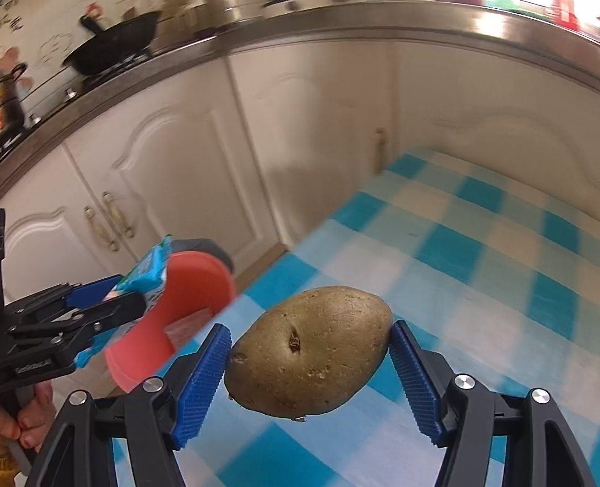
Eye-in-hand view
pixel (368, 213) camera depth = 28 cm
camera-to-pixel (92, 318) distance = 13 cm
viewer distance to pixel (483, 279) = 20 cm
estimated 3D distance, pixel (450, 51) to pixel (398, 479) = 42 cm
